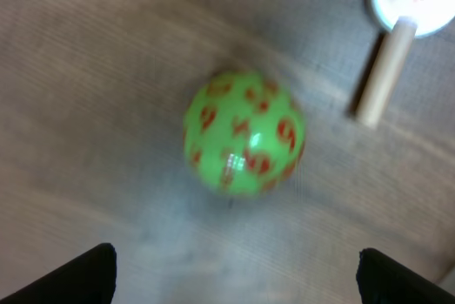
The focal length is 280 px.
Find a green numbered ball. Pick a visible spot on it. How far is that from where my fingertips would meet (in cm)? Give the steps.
Where the fingertips would meet: pixel (236, 257), depth: about 9.5 cm
Green numbered ball: pixel (243, 118), depth: about 12.2 cm
Ahead = object depth - fingertip depth = 12.2 - 9.5 = 2.7 cm
Right of the fingertips: about 0.3 cm
Down from the fingertips: about -5.1 cm
Straight-line distance = sqrt(ahead^2 + right^2 + down^2) = sqrt(2.7^2 + 0.3^2 + (-5.1)^2) = 5.8 cm
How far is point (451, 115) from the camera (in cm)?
17.5
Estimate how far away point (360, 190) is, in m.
0.195
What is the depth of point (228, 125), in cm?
12.2
